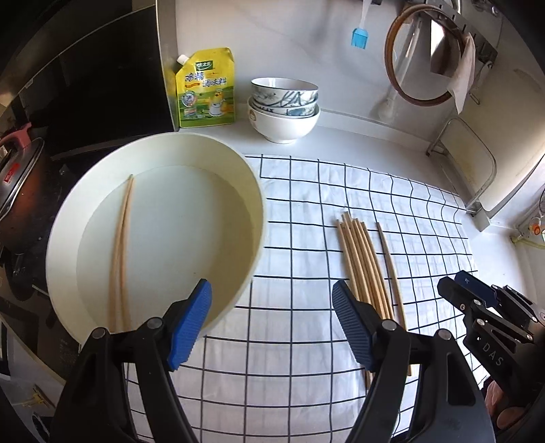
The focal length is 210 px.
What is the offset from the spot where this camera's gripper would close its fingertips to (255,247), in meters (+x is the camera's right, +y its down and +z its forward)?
(-0.017, -0.016, 0.076)

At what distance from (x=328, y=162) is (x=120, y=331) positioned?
14.98 inches

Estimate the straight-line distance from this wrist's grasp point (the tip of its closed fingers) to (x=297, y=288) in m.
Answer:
0.116

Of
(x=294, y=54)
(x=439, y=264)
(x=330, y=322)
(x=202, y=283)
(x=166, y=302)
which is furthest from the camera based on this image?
(x=294, y=54)

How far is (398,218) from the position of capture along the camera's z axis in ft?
1.019

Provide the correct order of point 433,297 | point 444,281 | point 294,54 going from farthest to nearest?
1. point 294,54
2. point 433,297
3. point 444,281

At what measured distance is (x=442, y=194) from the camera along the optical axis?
32.3 cm

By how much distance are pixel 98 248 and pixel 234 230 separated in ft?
0.637

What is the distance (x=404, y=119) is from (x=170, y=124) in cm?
54.7

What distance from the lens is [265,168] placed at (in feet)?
1.059

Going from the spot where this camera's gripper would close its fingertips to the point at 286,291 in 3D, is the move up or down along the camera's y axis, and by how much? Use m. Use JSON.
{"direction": "down", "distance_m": 0.039}

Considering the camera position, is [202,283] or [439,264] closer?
[202,283]

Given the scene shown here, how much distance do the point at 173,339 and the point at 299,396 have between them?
0.606ft

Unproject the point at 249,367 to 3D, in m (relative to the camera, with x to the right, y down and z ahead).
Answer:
(-0.024, 0.147, 0.184)

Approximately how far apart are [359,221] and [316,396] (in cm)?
24.4

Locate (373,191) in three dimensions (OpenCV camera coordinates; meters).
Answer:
(0.175, -0.063, 0.328)

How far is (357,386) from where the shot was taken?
175 millimetres

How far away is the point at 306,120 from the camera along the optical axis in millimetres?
310

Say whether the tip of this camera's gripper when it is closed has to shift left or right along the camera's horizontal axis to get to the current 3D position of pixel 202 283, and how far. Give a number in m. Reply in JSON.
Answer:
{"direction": "left", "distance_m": 0.037}

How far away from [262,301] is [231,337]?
5.5cm

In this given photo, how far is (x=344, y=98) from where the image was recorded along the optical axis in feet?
1.248

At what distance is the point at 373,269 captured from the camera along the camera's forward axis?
250mm

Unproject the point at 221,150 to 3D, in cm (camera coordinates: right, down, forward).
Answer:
(-6.4, -9.9, 24.8)

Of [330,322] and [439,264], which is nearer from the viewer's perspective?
[330,322]

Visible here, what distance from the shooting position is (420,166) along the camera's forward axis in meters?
0.416

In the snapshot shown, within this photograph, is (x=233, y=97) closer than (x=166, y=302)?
No

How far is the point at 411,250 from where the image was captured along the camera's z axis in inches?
11.00
